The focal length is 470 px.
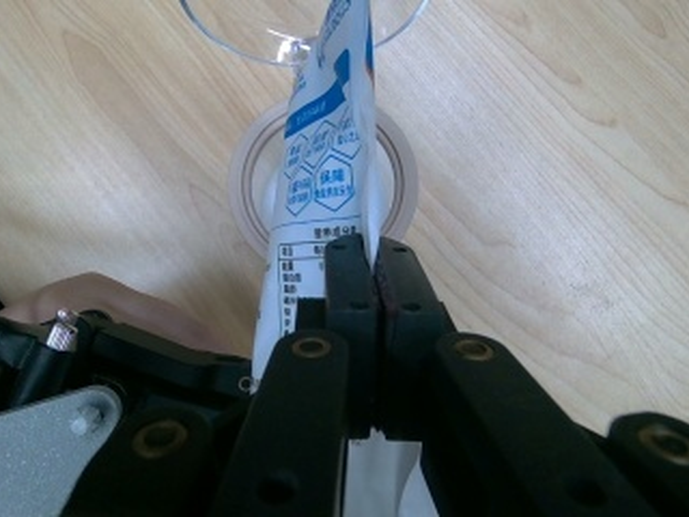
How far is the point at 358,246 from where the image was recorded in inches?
4.50

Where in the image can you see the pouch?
(324, 162)

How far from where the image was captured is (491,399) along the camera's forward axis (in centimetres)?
6.4

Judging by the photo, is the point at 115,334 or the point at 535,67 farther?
the point at 535,67

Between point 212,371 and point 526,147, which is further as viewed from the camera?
point 526,147

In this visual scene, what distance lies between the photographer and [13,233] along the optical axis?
0.28 m

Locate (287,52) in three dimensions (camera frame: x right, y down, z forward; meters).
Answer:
(-0.035, -0.127, 0.286)

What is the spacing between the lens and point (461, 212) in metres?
0.29

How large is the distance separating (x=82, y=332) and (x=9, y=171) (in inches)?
8.71

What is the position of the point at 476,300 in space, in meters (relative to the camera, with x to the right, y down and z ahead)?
(0.080, 0.025, 0.286)

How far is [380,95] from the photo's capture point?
287 mm

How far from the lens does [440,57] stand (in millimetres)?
287

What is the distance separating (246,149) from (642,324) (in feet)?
0.83

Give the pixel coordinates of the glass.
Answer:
(302,42)

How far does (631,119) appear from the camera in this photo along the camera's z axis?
288 mm

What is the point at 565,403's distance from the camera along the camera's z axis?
0.940 feet

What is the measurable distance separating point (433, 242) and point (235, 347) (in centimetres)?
13.6

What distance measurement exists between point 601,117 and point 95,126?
12.21 inches
